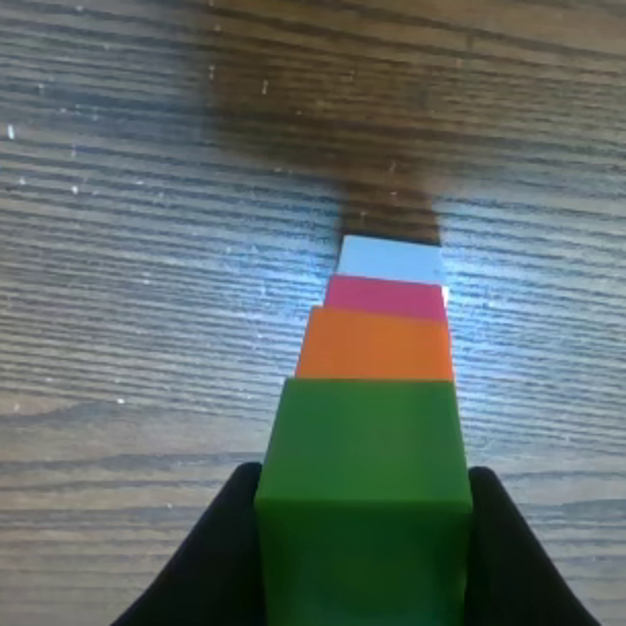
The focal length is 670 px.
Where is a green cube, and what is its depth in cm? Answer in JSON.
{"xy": [363, 489], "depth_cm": 8.3}
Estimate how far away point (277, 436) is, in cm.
9.2
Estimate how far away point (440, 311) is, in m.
0.134
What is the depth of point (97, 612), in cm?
23.9
